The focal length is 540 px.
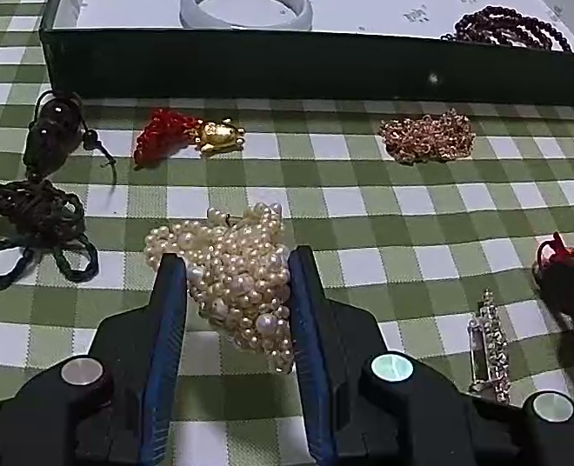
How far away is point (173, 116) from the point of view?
19.3cm

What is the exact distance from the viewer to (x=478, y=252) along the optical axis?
19.3 centimetres

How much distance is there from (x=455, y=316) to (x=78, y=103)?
0.520ft

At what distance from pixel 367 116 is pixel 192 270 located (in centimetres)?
13.5

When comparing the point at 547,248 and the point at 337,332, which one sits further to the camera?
the point at 547,248

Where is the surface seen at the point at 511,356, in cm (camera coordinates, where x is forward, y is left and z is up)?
(16.8, -7.7, -4.5)

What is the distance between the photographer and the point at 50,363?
0.467 feet

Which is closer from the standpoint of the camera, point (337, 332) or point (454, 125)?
point (337, 332)

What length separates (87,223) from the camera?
0.174 meters

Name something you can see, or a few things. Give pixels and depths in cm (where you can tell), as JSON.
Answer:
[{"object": "dark red bead bracelet", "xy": [514, 29]}, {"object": "white bangle", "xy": [246, 0]}, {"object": "pearl necklace", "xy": [240, 276]}, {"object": "dark cord necklace", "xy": [40, 207]}, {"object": "dark green tray", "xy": [344, 76], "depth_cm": 22.1}]

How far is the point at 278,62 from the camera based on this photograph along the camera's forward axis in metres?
0.209

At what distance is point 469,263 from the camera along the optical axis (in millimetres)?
190

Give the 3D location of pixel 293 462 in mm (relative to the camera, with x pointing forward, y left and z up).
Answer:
(140, -3, -65)

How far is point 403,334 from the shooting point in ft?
0.556

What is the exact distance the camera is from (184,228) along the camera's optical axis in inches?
5.39

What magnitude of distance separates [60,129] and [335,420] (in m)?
0.154

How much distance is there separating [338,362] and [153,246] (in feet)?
0.227

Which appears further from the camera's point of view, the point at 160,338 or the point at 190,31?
the point at 190,31
